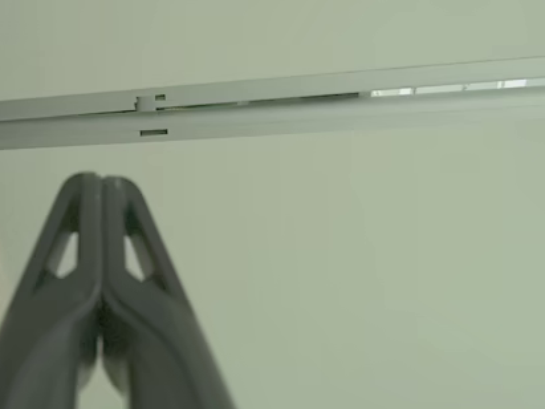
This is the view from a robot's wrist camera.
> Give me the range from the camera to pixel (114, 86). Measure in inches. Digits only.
28.9
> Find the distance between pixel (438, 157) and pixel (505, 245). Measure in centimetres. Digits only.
17.4
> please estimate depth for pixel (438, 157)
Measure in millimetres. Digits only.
850
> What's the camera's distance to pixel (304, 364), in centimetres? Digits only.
104.9
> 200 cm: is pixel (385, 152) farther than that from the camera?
No
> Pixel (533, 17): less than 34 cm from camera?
No
